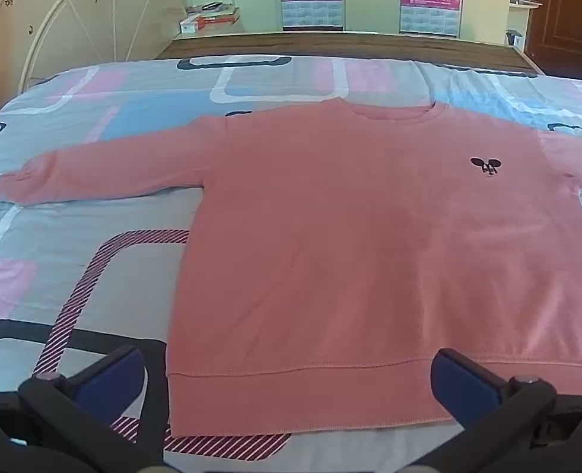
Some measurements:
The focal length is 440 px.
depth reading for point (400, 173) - 56.7 centimeters
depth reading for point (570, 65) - 296.5 centimeters
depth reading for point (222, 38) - 225.3 centimeters
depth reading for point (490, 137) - 63.3 centimeters
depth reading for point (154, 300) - 42.7 centimeters
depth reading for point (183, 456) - 31.0 centimeters
